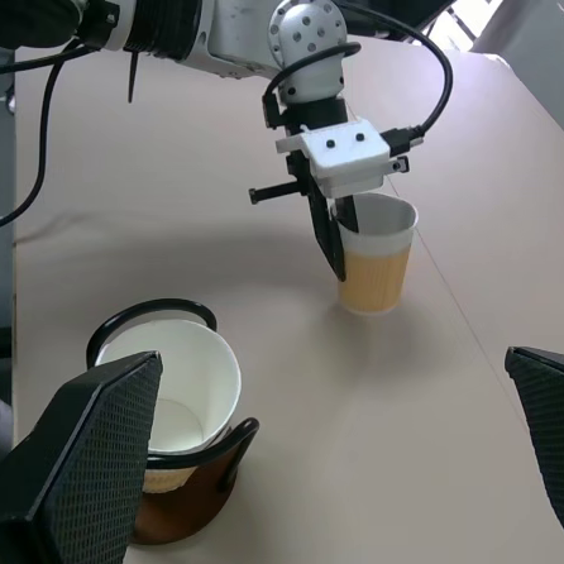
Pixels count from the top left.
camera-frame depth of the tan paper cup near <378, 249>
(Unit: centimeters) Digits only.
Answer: 39.1
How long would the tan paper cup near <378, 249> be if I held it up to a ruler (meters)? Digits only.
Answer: 0.103
